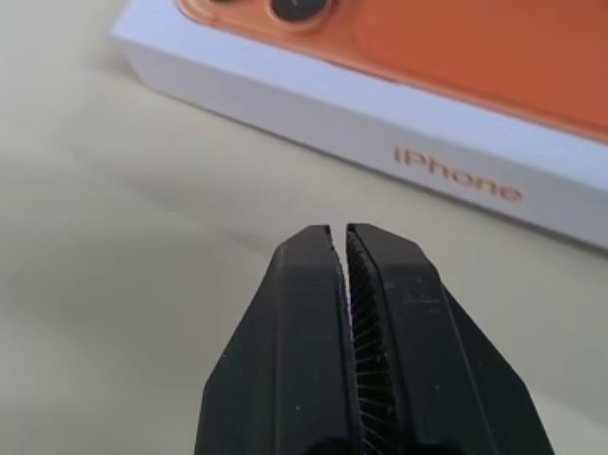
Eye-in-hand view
Q: If I'm looking through this camera, how far away is point (258, 68)? Reply in plain English.
A: The range from the camera to point (258, 68) is 150mm.
Q: If I'm looking through this camera, how far away is point (293, 245)? Reply in plain English.
A: The range from the camera to point (293, 245) is 89mm.
Q: If I'm looking through this camera, how far away is point (549, 129)? Reply in plain English.
A: The range from the camera to point (549, 129) is 135mm.
Q: If I'm looking through this camera, how far away is point (597, 431)? Reply in plain English.
A: The range from the camera to point (597, 431) is 131mm.
Q: If I'm looking through this camera, how far away is point (160, 29)? Reply in plain English.
A: The range from the camera to point (160, 29) is 158mm.
Q: If I'm looking through this camera, how far away is point (586, 122)? Reply in plain English.
A: The range from the camera to point (586, 122) is 134mm.
Q: How far is point (597, 431) away from point (428, 65)? Reply in plain English.
A: Taking depth into account, point (597, 431) and point (428, 65) are 85mm apart.
